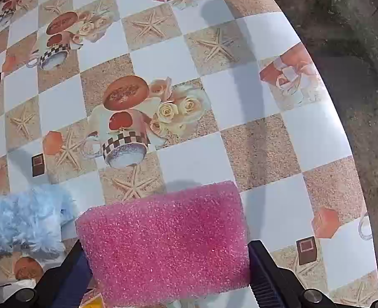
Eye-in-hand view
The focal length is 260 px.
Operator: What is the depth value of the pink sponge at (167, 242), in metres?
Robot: About 0.099 m.
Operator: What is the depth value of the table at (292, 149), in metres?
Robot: About 0.245 m.
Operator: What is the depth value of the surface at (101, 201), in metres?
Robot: About 0.256 m.
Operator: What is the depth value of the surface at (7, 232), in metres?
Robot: About 0.225 m.
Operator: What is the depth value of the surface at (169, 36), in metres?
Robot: About 0.287 m.
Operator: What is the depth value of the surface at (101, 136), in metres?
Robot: About 0.270 m.
